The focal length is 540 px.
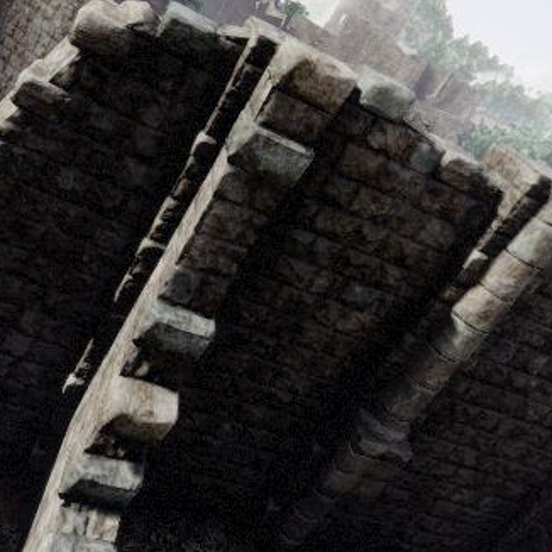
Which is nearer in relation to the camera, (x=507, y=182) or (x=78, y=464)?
(x=78, y=464)

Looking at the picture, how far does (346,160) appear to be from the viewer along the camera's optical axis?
7.17 metres

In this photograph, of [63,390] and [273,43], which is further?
[63,390]

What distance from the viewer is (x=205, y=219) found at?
20.1ft

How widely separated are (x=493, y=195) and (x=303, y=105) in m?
3.57

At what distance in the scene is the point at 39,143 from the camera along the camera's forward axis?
258 inches

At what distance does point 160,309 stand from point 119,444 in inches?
70.2

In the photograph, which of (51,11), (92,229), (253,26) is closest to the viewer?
(253,26)

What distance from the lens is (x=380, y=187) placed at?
24.5ft

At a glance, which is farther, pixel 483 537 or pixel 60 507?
pixel 483 537

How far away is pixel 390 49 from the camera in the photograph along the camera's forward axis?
68729 millimetres

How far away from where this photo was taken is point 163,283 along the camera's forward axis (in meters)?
6.47

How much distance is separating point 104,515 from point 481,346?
5959 mm

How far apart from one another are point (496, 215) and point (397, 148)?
1852 mm

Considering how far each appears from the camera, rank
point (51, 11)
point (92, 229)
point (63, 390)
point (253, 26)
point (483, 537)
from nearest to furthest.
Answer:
point (253, 26)
point (92, 229)
point (63, 390)
point (483, 537)
point (51, 11)

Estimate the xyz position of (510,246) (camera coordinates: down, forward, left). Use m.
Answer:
(-0.48, 7.84, -3.34)

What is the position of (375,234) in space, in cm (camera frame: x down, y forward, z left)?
(-65, 789, -143)

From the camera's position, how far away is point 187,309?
21.8ft

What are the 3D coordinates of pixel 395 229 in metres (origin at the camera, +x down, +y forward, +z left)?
(-0.72, 7.88, -1.73)

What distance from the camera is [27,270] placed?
755 cm

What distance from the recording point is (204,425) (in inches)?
380

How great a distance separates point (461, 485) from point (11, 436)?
8.33 metres

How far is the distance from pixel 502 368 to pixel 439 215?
3372 mm
